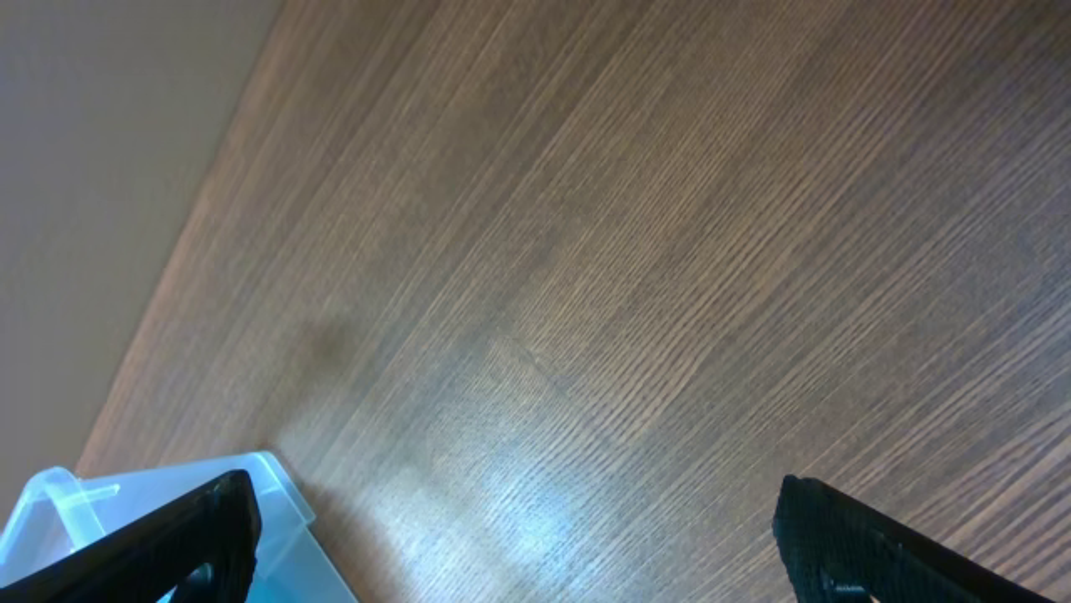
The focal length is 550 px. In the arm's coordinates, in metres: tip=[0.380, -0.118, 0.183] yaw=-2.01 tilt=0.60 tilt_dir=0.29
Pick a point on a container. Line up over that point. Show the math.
Container: at (72, 510)
Spot straight below the gripper: (694, 373)
Offset right in the image ≈ -0.297 m
Offset up in the image ≈ -0.076 m
Image right, in the arm's axes = (cos(yaw), sin(yaw)) = (cos(-2.01), sin(-2.01)) = (-0.425, -0.905)
Image up, in the arm's axes = (-sin(yaw), cos(yaw)) = (0.905, -0.425)
Move = offset right * image right + offset up * image up = -0.297 * (-0.425, -0.905) + (-0.076) * (0.905, -0.425) = (0.057, 0.301) m
Goal = tip + move = (0.380, -0.118) + (0.057, 0.301) = (0.437, 0.183) m
Distance to move = sqrt(0.057^2 + 0.301^2) = 0.306 m
Lined up already (within 0.02 m)? 0.306 >= 0.02, so no
